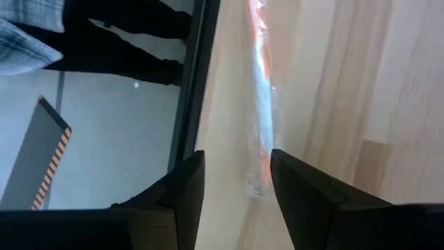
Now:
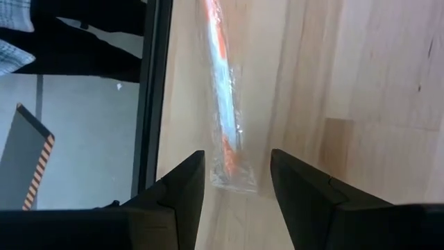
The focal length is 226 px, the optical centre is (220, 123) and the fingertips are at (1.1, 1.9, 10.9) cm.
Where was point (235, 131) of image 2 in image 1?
[273, 146]
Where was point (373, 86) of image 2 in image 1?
[413, 112]
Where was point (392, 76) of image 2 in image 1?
[434, 103]
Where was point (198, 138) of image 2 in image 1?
[234, 150]
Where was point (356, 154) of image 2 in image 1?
[391, 177]
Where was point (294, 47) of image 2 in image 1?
[336, 70]
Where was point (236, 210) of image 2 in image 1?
[267, 218]
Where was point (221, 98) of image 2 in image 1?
[262, 115]
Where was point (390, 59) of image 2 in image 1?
[433, 87]
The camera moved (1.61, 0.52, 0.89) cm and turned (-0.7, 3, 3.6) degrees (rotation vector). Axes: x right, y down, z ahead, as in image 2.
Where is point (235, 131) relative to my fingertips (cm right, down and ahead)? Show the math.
Same point in image 1: (273, 146)
Lens distortion: small
With the camera's turn undone = (273, 146) rotated by (0.7, -3, -3.6) degrees = (262, 140)
Shift in x = 262 − 235 = 27 px
Pixels from centre = 262 − 220 = 42 px
Depth = (focal length × move right − pixels from centre × move ahead) / shift = (226 × 1.61 − 42 × 0.89) / 27 = (363.86 − 37.38) / 27 = 326.48 / 27 = 12.1 cm
Right of the camera = (x − centre x) × depth / focal length = (235 − 220) × 12.1 / 226 = 0.8 cm
Down from the camera = (y − centre y) × depth / focal length = (131 − 123) × 12.1 / 226 = 0.4 cm
Offset = (right, down, depth) − fingertips = (0.8, 0.4, 12.1) − (1.1, 1.9, 10.9) = (-0.3, -1.5, 1.2) cm
Between the fingers? no
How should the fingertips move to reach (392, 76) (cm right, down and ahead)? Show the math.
Same point in image 1: (434, 103)
Lens distortion: small
With the camera's turn undone = (434, 103) rotated by (0.7, -3, -3.6) degrees = (411, 89)
Shift in x = 411 − 392 = 19 px
Pixels from centre = 411 − 220 = 191 px
Depth = (focal length × move right − pixels from centre × move ahead) / shift = (226 × 1.61 − 191 × 0.89) / 19 = (363.86 − 169.99) / 19 = 193.87 / 19 = 10.2 cm
Right of the camera = (x − centre x) × depth / focal length = (392 − 220) × 10.2 / 226 = 7.8 cm
Down from the camera = (y − centre y) × depth / focal length = (76 − 123) × 10.2 / 226 = -2.1 cm
Offset = (right, down, depth) − fingertips = (7.8, -2.1, 10.2) − (1.1, 1.9, 10.9) = (6.7, -4.0, -0.7) cm
Between the fingers? no
